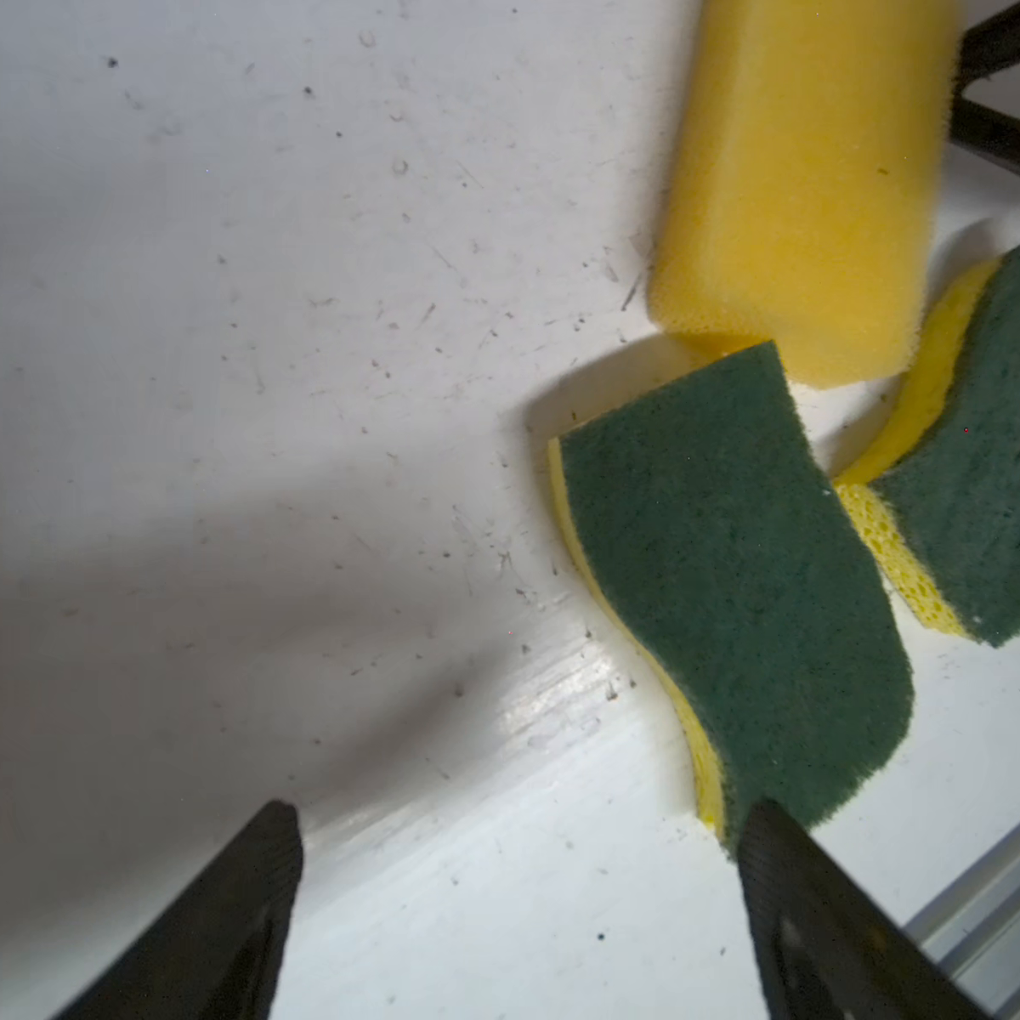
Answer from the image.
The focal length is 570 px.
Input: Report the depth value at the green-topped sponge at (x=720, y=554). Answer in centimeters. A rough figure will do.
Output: 14
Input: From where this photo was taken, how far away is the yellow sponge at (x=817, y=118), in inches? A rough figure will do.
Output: 6
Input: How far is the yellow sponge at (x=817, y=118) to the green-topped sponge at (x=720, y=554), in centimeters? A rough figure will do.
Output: 11
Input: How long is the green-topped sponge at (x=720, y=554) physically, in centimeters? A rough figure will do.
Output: 11
